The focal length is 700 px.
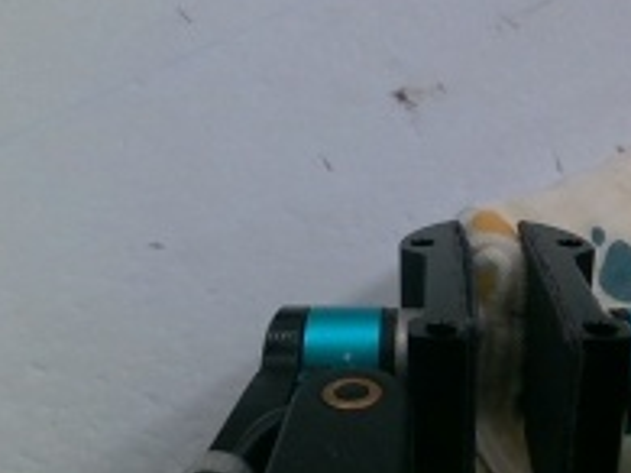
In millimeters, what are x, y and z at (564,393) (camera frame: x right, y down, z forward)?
(28, 18, 75)

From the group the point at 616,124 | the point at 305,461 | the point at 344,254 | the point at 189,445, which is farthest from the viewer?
the point at 616,124

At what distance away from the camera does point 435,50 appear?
0.174 meters

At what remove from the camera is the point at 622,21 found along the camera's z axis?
0.600 ft

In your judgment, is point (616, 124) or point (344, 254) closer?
point (344, 254)

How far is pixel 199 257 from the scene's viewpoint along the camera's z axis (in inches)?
5.51

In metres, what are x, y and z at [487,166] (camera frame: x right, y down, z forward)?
(0.038, -0.016, 0.154)

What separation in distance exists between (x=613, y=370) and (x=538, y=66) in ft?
0.387

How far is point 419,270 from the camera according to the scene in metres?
0.093

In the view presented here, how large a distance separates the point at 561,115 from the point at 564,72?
1.5 cm

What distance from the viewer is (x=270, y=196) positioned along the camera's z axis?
14.8 cm

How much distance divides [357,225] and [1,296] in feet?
0.218

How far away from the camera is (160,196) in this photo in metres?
0.148

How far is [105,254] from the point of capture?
0.141 m

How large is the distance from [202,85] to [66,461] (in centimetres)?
8.6

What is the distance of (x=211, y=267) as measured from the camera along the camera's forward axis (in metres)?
0.139

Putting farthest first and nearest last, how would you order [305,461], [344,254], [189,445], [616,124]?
[616,124]
[344,254]
[189,445]
[305,461]

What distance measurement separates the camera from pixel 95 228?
144mm

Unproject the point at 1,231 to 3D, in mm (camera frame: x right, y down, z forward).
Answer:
(-59, -1, 143)

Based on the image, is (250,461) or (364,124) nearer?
(250,461)

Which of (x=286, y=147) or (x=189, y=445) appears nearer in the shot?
(x=189, y=445)

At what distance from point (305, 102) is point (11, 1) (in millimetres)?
75

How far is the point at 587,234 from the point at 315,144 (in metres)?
0.061
